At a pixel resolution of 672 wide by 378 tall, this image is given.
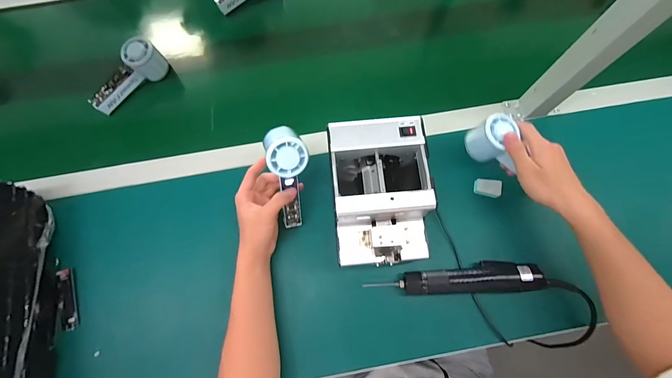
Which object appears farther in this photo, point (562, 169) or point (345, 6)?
point (345, 6)

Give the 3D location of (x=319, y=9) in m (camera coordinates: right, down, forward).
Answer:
(-0.038, -0.418, 0.716)

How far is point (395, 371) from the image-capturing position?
1.887 feet

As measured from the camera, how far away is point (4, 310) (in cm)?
41.2

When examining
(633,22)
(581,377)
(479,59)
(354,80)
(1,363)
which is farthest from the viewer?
(479,59)

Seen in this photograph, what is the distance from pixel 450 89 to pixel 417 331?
7.529 ft

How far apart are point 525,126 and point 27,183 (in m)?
0.779

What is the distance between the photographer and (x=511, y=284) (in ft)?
1.454

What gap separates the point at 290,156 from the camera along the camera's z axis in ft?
1.371

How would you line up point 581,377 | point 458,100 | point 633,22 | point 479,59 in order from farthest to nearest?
point 458,100 → point 479,59 → point 581,377 → point 633,22

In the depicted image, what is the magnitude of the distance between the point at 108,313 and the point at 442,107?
8.288 ft

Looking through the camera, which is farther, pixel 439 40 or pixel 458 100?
pixel 458 100

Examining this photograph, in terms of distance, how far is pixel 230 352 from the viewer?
0.411 meters

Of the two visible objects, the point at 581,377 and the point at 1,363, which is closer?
the point at 1,363

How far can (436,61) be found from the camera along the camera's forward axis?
2.332 m

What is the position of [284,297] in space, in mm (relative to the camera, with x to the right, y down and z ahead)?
(-79, 165, 471)

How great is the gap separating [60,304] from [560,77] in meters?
0.849

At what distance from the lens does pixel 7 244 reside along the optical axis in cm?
43.5

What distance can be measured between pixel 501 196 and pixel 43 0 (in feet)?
3.211

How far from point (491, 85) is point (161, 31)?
207.2 cm

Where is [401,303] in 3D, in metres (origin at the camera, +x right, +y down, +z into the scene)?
(0.109, 0.189, 0.510)

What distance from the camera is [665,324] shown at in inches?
13.82

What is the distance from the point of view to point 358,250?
424mm
